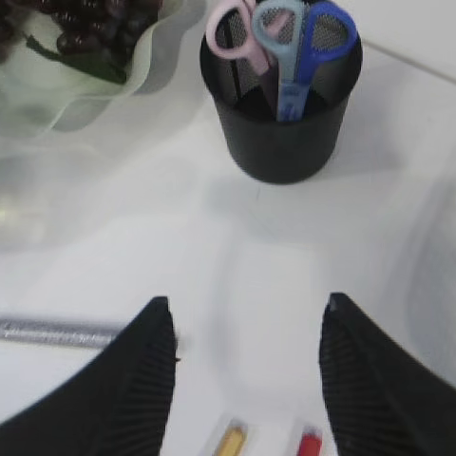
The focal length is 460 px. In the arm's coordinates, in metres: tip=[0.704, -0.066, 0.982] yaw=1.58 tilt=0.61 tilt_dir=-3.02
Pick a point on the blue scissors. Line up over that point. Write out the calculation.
Blue scissors: pixel (299, 59)
Spot straight below the gripper: (262, 299)
Gap right in the image: about 0.023 m
Gap up in the image: about 0.122 m
Image right, in the arm's axes = (cos(yaw), sin(yaw)) = (cos(1.58), sin(1.58)) = (-0.009, 1.000)
Image up, in the arm's axes = (-sin(yaw), cos(yaw)) = (-1.000, -0.009)
Move = gap right * image right + gap up * image up = 0.023 * (-0.009, 1.000) + 0.122 * (-1.000, -0.009) = (-0.122, 0.022) m
New position = tip + move = (0.704, -0.066) + (-0.122, 0.022) = (0.582, -0.044) m
Distance to move = sqrt((-0.122)^2 + 0.022^2) = 0.124 m
Lined up before moving (within 0.02 m)? 0.124 >= 0.02, so no
